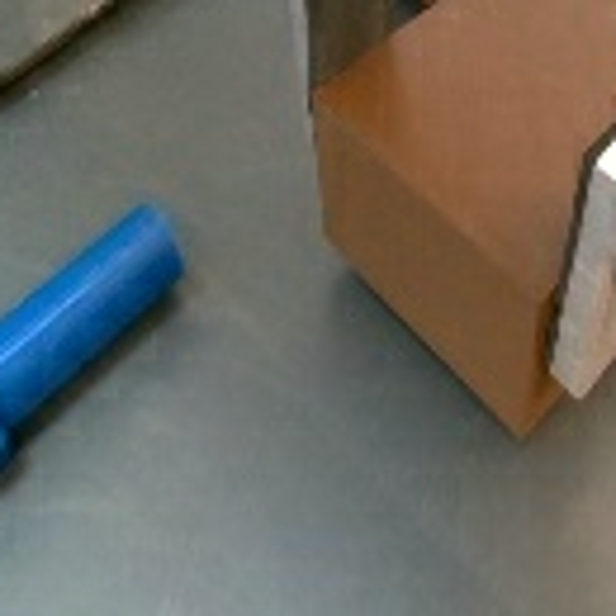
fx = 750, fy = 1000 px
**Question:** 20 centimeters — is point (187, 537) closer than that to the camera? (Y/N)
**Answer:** Y.

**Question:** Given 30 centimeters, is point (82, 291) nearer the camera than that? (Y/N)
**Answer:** Y.

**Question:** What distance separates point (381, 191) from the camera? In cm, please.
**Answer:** Roughly 16.0 centimeters.

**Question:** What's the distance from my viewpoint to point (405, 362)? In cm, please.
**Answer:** 16.0 centimeters from the camera.

